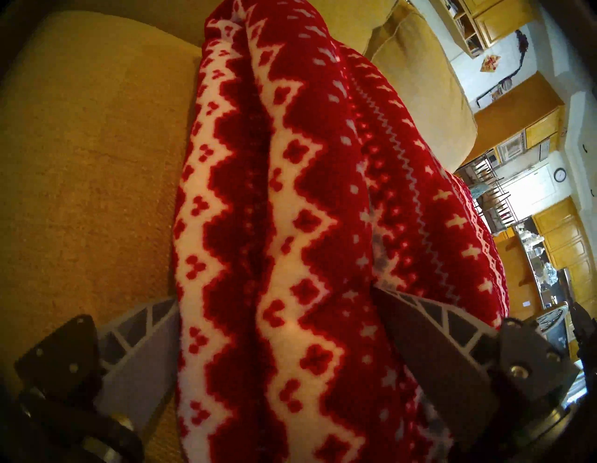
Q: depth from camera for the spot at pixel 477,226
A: 31.4 centimetres
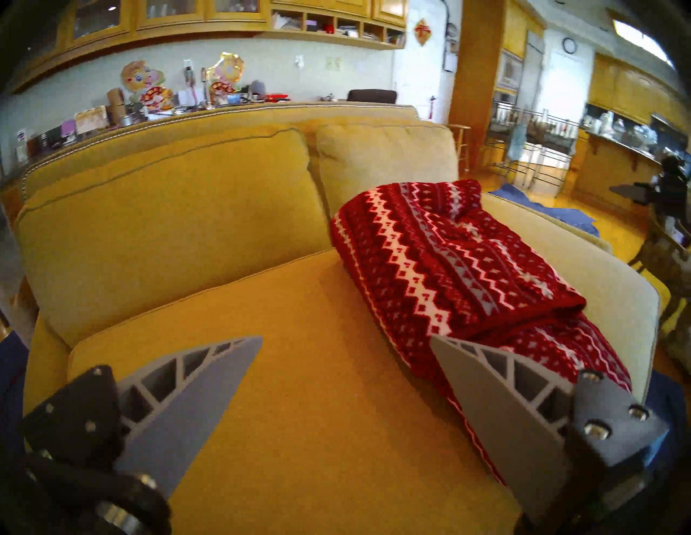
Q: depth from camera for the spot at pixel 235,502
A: 19.6 centimetres
